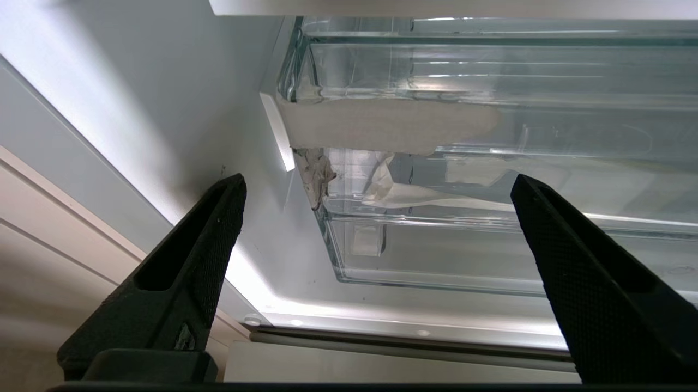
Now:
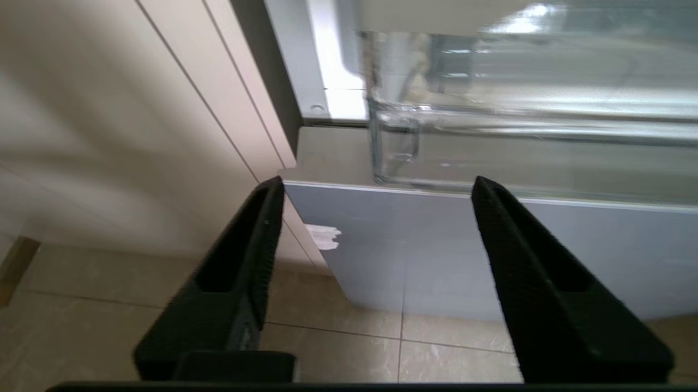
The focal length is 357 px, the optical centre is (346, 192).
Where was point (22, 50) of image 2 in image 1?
out of view
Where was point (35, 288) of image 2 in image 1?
out of view
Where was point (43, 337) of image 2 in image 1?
out of view
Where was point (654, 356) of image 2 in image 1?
on the gripper
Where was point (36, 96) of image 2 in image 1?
out of view
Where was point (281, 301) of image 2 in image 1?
out of view
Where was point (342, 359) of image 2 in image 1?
out of view
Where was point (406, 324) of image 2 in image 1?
out of view
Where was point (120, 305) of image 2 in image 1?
out of view
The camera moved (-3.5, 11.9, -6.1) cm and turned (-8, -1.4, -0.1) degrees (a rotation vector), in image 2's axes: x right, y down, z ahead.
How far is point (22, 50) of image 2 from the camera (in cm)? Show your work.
Match in image 1: out of view, so can't triangulate
Estimated depth ≈ 31.2 cm
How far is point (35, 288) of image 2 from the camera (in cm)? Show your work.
Match in image 1: out of view, so can't triangulate
Estimated depth ≈ 111.8 cm
